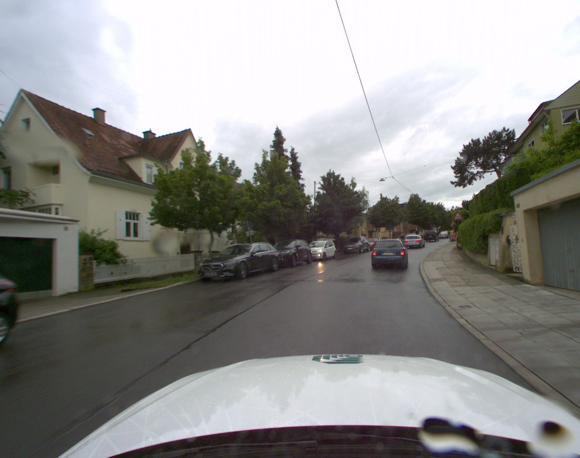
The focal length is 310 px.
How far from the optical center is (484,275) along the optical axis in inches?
363

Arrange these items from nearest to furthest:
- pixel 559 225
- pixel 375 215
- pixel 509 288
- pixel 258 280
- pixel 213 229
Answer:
pixel 559 225
pixel 509 288
pixel 258 280
pixel 213 229
pixel 375 215

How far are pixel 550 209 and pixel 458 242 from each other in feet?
52.4

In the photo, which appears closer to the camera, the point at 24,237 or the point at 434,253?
the point at 24,237

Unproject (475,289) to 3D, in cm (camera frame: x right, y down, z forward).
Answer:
(500, 160, 766)

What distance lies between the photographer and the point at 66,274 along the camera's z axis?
1344 centimetres

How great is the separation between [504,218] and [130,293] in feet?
41.4

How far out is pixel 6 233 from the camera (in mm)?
11971

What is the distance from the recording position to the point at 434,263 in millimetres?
14474

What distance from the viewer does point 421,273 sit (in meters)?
11.4

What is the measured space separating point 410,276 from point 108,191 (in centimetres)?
1676

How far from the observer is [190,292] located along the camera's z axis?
1029 cm

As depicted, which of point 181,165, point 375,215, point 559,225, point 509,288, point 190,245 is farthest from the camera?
point 375,215

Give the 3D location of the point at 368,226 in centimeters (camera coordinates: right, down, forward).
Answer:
(1458, -55, 5524)

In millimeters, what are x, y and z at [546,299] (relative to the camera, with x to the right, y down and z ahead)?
(5392, 1460, 5755)

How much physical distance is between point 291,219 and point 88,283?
13.6m

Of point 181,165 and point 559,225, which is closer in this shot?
point 559,225

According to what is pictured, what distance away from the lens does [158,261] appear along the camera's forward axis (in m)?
18.0

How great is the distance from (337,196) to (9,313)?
2780 centimetres

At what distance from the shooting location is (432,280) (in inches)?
378

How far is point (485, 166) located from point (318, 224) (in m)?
25.5

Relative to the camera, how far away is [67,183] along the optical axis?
1856cm

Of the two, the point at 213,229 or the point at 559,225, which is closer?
the point at 559,225
